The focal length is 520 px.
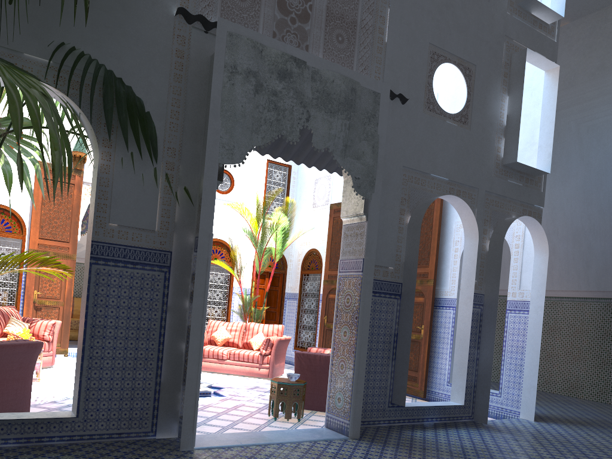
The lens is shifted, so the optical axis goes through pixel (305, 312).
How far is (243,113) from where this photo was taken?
296cm

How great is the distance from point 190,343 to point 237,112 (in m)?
1.33

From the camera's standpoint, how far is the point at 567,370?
7014 mm

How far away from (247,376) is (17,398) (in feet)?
11.6

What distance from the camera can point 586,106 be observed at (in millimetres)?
7058

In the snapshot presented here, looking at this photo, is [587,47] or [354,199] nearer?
[354,199]

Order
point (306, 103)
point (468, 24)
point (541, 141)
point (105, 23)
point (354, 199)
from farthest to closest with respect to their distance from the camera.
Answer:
point (541, 141) → point (468, 24) → point (354, 199) → point (306, 103) → point (105, 23)

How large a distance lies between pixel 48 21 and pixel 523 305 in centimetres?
440

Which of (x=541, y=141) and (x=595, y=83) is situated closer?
(x=541, y=141)

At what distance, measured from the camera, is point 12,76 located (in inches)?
92.3

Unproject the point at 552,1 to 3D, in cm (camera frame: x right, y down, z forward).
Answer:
(228, -288, 485)

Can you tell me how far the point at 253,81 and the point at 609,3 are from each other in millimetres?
6390

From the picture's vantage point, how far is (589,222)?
272 inches

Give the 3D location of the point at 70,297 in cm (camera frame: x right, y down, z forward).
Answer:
(-315, -20, 700)

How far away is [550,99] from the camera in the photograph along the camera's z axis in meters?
4.79

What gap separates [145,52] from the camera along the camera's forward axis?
9.66 feet

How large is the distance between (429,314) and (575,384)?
2550mm

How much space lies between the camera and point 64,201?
6891mm

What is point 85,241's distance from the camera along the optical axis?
30.4 feet

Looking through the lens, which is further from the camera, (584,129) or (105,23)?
(584,129)

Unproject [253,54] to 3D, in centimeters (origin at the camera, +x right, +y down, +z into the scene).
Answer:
(-30, -147, 298)

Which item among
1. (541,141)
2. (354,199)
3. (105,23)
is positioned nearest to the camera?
(105,23)

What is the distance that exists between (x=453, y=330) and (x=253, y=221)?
3.41m
